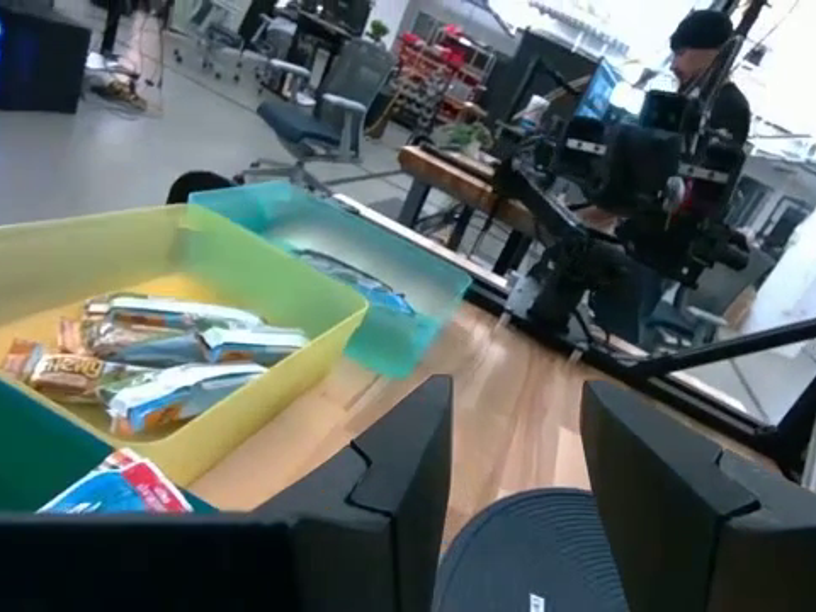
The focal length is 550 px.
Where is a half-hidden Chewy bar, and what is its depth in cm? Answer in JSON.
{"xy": [68, 376], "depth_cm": 31.1}
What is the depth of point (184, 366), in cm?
33.7
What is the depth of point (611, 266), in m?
0.71
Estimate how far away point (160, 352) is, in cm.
35.5
